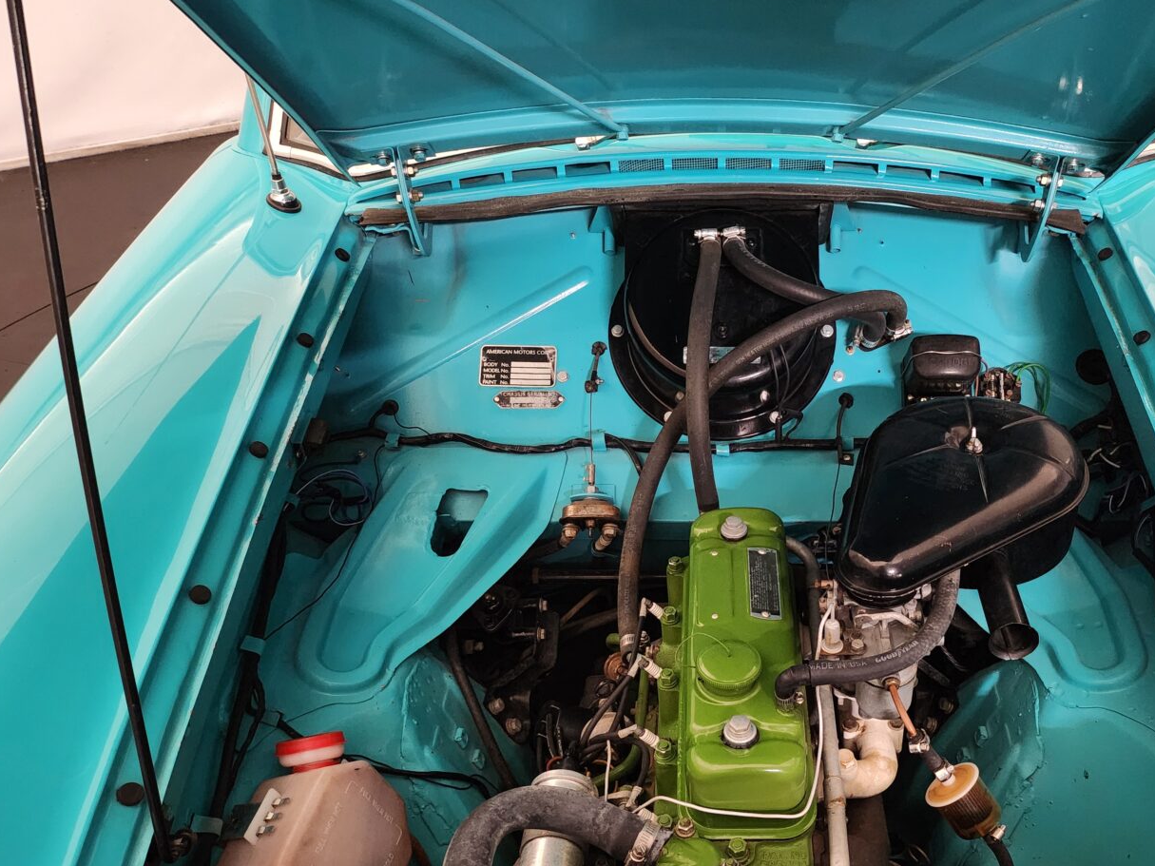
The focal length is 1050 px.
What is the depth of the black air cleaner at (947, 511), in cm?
100.0
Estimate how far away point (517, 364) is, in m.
1.263
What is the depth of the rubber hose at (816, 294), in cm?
119.3
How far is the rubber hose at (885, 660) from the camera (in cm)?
96.5
